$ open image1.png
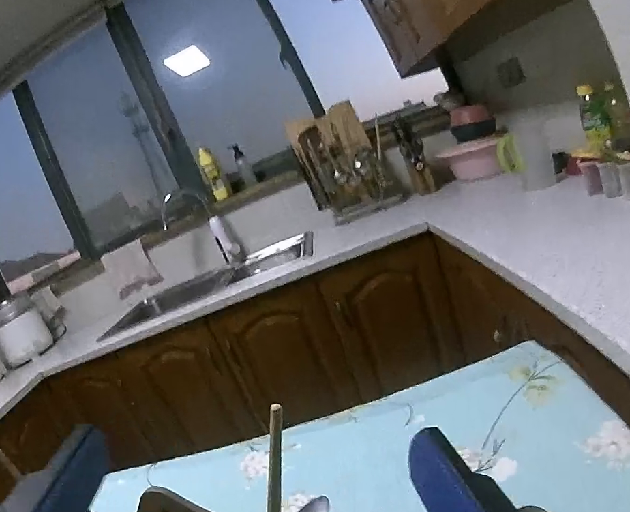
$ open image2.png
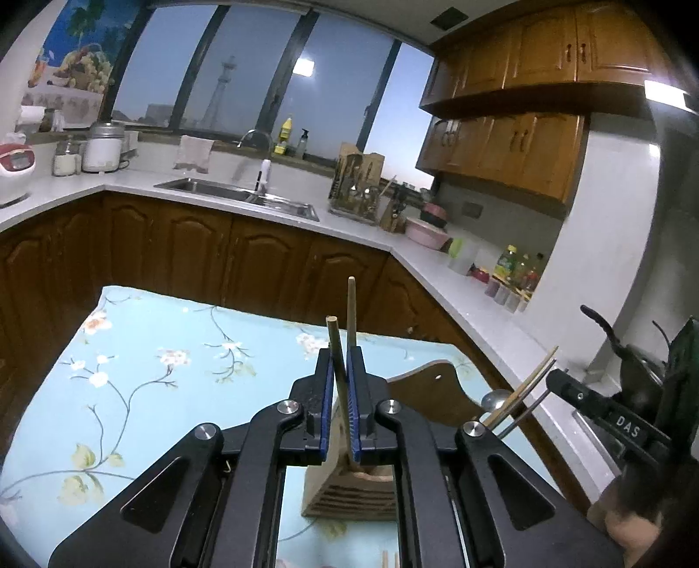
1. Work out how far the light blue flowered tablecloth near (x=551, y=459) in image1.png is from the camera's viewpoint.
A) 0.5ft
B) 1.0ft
B
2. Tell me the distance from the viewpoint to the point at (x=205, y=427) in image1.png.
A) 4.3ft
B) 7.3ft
A
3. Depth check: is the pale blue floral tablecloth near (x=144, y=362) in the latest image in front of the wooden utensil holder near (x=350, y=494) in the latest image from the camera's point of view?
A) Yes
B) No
B
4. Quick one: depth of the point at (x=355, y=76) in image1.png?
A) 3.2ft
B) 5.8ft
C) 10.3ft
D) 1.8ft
B
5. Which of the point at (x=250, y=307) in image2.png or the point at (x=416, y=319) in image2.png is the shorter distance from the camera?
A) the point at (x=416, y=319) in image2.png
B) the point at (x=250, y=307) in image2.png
A
